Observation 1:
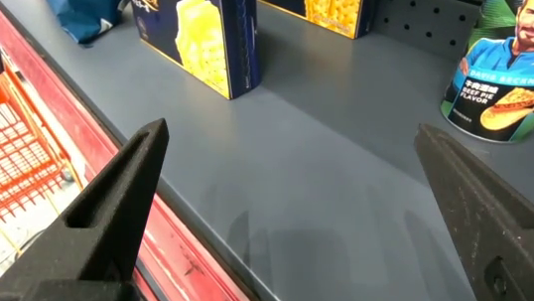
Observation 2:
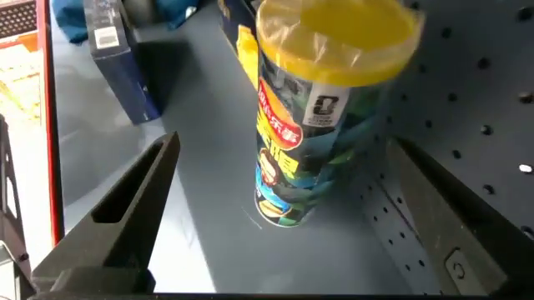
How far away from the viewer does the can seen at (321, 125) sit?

around 5.0in

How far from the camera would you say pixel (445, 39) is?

around 5.5in

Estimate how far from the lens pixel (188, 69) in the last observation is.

around 14.7in

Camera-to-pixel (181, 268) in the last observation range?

around 9.8in

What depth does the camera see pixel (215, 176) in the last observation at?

around 11.5in

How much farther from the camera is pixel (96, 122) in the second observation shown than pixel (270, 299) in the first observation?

5.5in

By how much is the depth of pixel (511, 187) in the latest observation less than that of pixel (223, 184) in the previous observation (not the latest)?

4.3in

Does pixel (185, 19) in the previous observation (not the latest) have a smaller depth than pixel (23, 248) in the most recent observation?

yes

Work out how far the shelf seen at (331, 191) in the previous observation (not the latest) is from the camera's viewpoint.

around 9.5in

